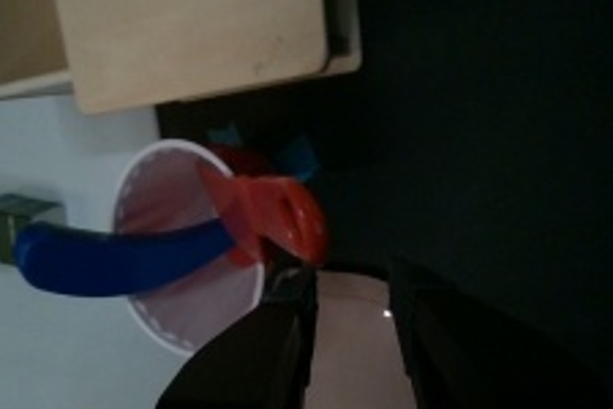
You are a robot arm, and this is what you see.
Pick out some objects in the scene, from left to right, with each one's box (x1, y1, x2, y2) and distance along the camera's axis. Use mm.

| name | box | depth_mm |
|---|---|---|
| blue handled utensil | [14, 218, 234, 297] | 216 |
| white plastic cup | [112, 139, 264, 357] | 275 |

